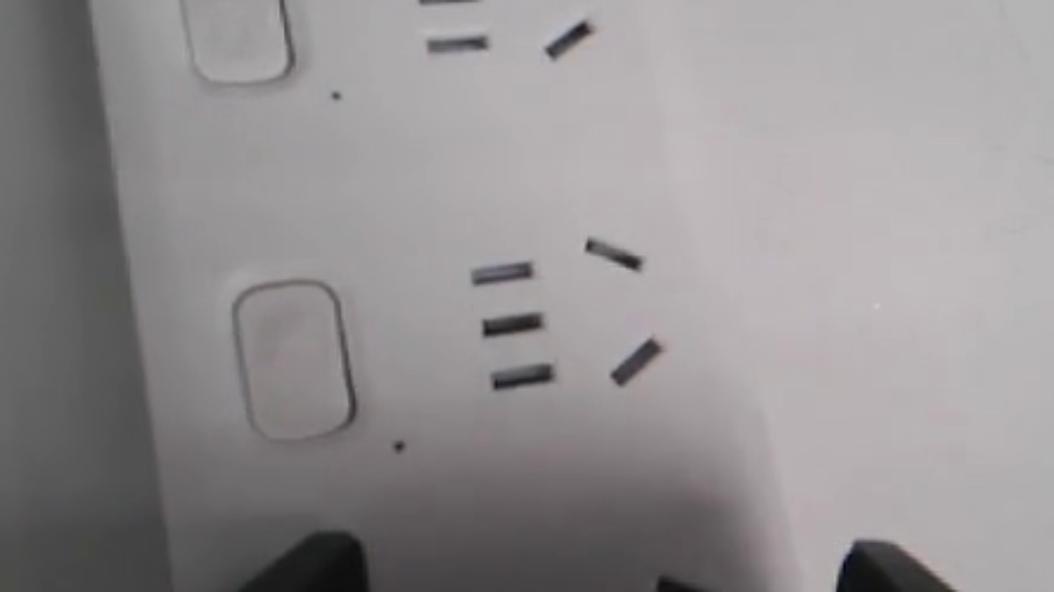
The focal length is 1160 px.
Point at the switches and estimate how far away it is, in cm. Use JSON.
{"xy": [292, 358], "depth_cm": 12.7}
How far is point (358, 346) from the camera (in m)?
0.129
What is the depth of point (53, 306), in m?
0.139
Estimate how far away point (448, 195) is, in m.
0.134
